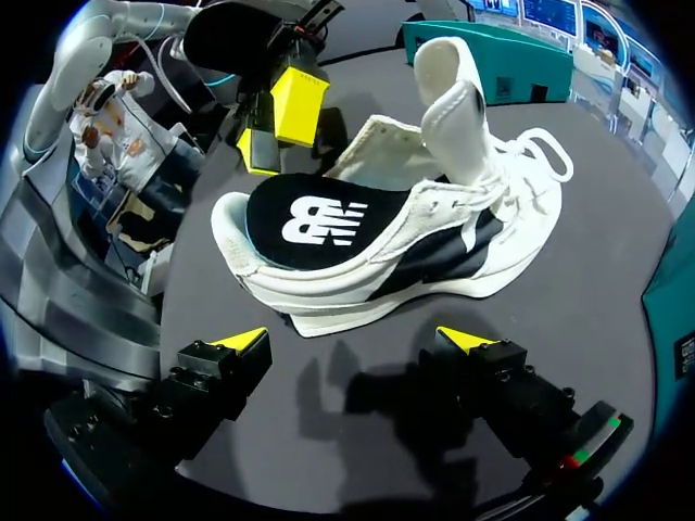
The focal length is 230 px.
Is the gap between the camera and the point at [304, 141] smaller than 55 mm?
no
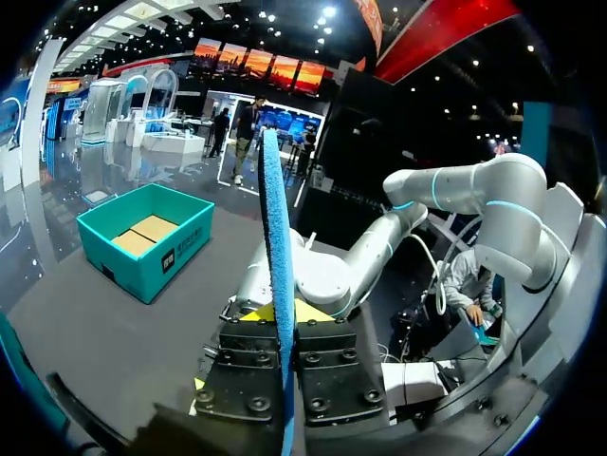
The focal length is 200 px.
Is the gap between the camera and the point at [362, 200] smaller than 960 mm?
no
